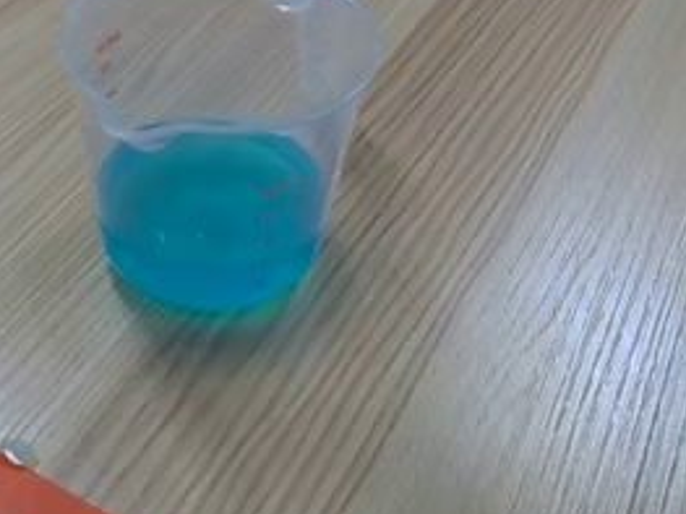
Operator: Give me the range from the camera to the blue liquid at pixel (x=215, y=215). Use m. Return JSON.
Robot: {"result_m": 0.306}
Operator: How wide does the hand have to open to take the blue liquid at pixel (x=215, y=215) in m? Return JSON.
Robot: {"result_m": 0.068}
